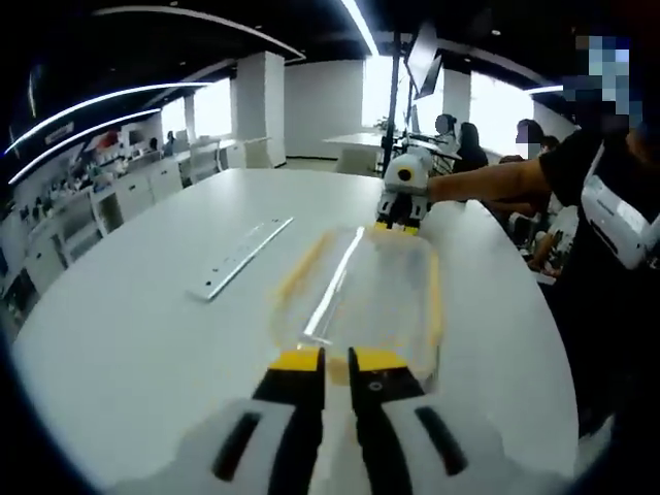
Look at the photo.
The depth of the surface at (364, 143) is 206.9 centimeters.
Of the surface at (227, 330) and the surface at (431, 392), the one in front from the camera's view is the surface at (431, 392).
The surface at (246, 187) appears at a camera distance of 71.5 centimeters.
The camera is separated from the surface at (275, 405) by 5.2 centimeters.
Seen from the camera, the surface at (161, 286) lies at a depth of 28.6 centimeters.
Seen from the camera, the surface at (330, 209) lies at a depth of 54.7 centimeters.
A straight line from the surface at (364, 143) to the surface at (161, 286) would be 220.1 centimeters long.
